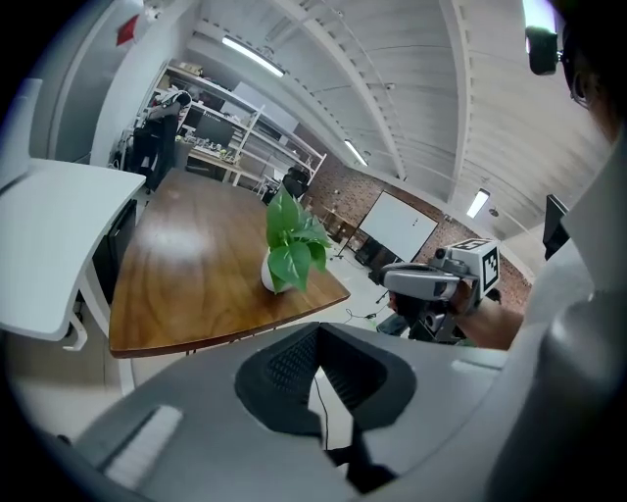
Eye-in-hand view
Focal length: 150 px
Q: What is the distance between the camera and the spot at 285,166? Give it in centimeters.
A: It's about 430.5cm away.
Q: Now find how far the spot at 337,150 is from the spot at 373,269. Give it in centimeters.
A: Roughly 367.1cm in a straight line.
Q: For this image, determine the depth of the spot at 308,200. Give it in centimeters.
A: About 565.5cm.
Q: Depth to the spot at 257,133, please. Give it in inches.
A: Maybe 90.5in.
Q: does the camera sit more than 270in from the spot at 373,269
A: No
